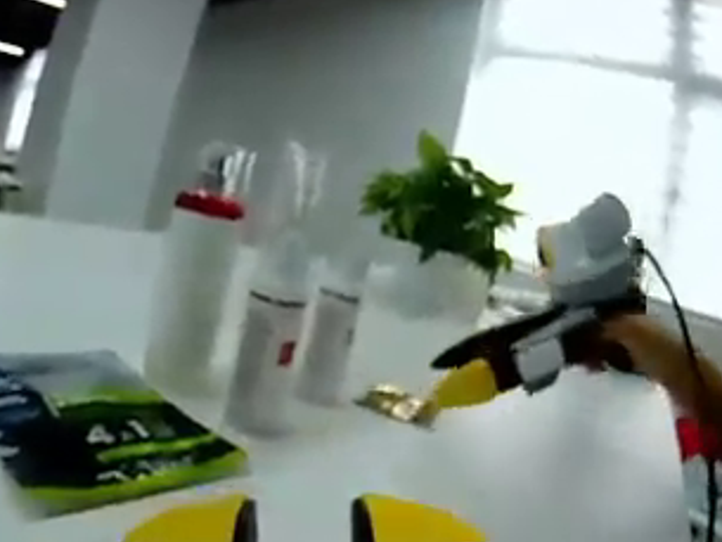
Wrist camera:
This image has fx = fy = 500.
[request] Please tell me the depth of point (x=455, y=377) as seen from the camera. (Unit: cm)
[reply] 35.5 cm
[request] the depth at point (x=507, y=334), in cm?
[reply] 39.7 cm
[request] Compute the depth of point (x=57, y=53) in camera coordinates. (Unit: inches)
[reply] 98.4 in
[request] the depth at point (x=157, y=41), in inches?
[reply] 104.4 in
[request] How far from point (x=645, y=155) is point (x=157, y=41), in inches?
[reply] 110.1 in
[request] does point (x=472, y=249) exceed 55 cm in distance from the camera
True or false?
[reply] true
